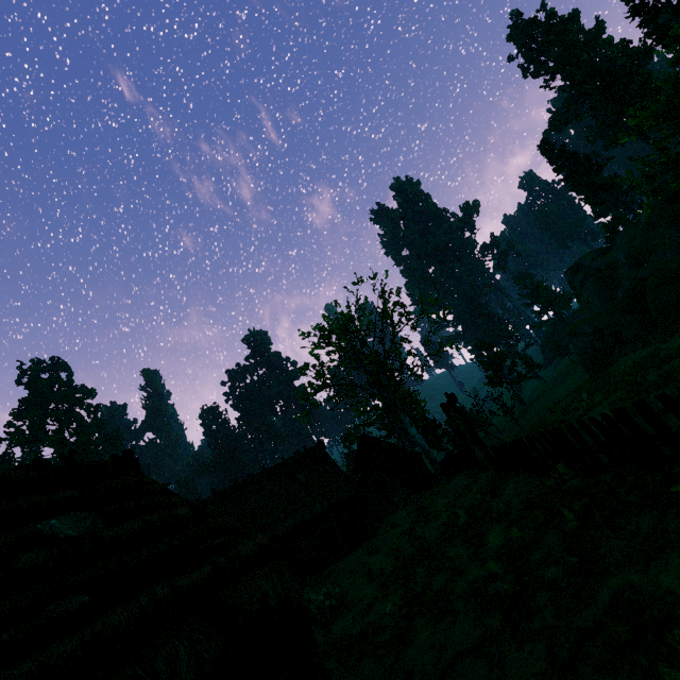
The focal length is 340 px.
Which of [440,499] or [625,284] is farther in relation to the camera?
[625,284]

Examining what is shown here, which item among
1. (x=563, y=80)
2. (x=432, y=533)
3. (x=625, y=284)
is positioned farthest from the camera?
(x=563, y=80)

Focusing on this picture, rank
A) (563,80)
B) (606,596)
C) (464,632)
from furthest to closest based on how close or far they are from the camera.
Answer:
1. (563,80)
2. (464,632)
3. (606,596)

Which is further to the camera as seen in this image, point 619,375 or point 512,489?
point 619,375

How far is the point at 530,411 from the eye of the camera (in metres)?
44.6

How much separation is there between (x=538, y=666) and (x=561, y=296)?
72.2 metres

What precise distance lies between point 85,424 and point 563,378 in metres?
81.6

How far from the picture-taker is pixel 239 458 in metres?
78.7

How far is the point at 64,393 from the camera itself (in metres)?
65.8

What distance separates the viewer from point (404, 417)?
83.3 ft

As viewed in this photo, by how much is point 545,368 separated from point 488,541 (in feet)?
248

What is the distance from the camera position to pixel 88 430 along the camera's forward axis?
210ft

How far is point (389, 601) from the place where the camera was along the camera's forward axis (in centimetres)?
1259

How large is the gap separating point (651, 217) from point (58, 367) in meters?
99.3

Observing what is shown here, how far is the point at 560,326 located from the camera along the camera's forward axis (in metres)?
69.9

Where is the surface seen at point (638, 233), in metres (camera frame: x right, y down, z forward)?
(31.53, -11.30, 35.97)

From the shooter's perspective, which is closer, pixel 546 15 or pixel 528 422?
pixel 528 422

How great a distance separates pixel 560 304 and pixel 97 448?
9677 cm

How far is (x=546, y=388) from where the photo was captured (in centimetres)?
4706

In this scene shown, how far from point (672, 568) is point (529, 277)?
70382 millimetres

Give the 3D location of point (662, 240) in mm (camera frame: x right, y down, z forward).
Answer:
(31091, -9578, 32781)

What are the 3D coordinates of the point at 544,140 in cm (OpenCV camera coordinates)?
(2827, -2754, 4700)

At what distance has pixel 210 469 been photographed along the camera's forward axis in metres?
77.8
